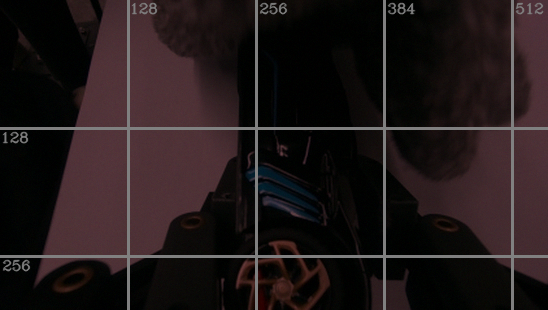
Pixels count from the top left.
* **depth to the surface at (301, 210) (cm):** 7.0
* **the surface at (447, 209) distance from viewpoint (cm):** 12.1
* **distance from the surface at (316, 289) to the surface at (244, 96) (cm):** 5.6
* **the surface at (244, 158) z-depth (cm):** 7.8
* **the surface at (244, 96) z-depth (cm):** 8.5
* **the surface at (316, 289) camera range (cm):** 6.2
